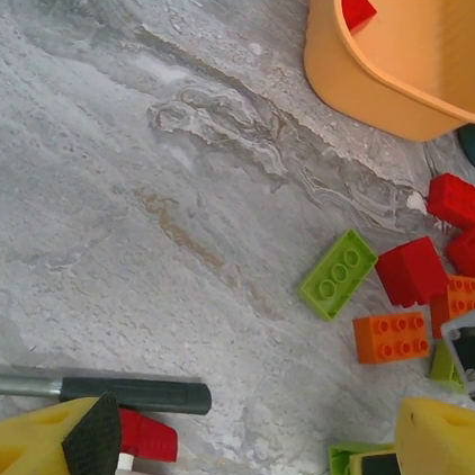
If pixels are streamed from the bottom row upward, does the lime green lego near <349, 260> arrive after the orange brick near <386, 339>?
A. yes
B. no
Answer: A.
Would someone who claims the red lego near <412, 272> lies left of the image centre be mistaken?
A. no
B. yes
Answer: B.
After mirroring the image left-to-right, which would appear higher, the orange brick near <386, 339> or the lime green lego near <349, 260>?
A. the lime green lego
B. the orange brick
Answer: A.
